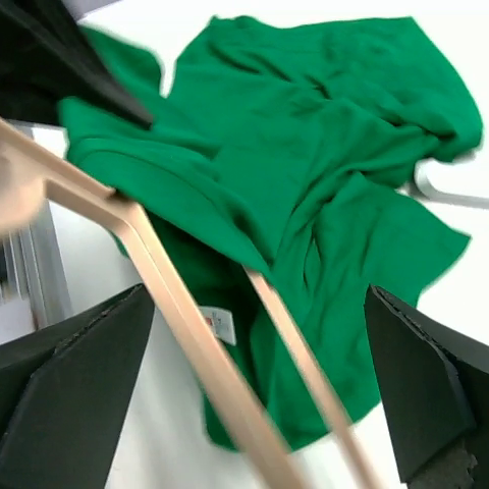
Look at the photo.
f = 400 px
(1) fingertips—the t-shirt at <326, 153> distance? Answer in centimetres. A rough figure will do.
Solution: 28cm.
